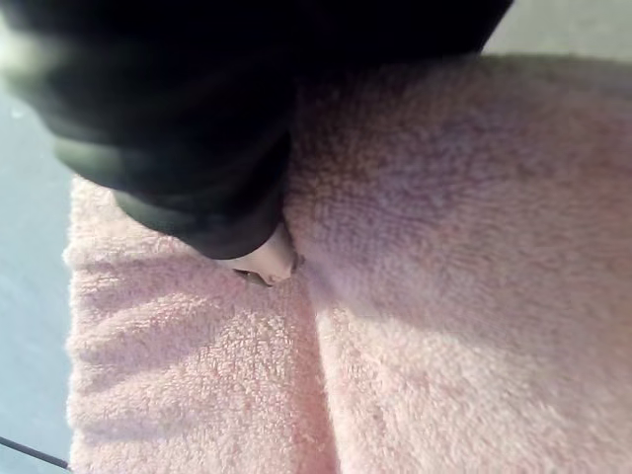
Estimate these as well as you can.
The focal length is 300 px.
**Range to the spot at x=612, y=279?
[1] 76 millimetres [2] 46 millimetres**
[1]

**Which has the lower depth value, the spot at x=459, y=398 or the spot at x=44, y=235?
[1] the spot at x=459, y=398 [2] the spot at x=44, y=235**
[1]

**Compare the depth of the spot at x=216, y=293 and the spot at x=29, y=117; which is closer to the camera?
[1] the spot at x=216, y=293 [2] the spot at x=29, y=117**
[1]

